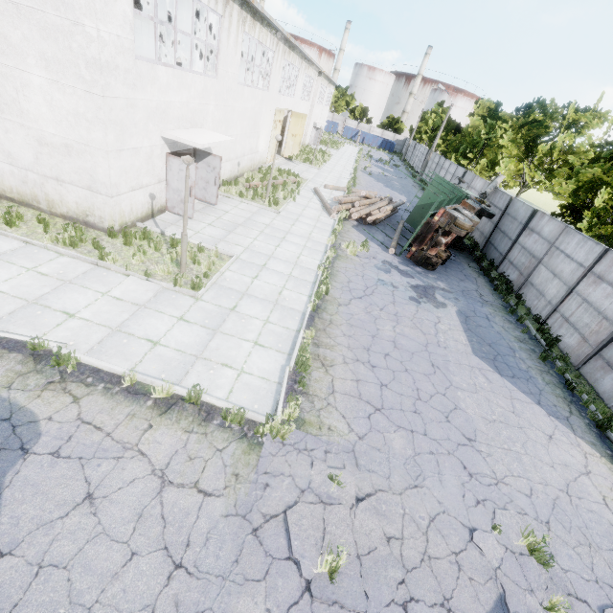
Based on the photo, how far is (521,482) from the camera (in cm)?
648

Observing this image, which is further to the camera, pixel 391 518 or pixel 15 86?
pixel 15 86

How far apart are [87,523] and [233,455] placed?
2091mm

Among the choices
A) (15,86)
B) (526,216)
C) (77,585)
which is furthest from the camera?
(526,216)

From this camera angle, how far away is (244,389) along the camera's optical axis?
6543mm

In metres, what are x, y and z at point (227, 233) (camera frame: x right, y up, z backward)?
(-3.25, 3.01, -12.59)

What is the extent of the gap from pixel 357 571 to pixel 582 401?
910 cm

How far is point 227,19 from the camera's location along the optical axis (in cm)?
1256

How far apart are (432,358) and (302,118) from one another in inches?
1099

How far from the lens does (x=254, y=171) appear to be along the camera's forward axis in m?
22.1

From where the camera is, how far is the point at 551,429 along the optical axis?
807 cm

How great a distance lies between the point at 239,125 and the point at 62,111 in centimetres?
1052

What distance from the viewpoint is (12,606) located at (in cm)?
338

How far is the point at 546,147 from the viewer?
858 inches

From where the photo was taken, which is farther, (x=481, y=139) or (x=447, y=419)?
(x=481, y=139)

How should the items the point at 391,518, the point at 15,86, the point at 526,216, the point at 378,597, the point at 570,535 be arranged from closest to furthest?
1. the point at 378,597
2. the point at 391,518
3. the point at 570,535
4. the point at 15,86
5. the point at 526,216

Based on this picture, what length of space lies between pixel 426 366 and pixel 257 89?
1824 centimetres

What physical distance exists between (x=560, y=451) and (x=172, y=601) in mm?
8721

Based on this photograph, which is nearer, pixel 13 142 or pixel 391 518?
pixel 391 518

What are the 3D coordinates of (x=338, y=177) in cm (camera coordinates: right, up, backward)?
(302, 1212, -2883)

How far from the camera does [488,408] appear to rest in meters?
8.09

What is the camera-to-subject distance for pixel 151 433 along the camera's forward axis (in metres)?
5.21

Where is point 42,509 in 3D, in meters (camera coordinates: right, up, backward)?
(-3.54, -2.72, -4.11)
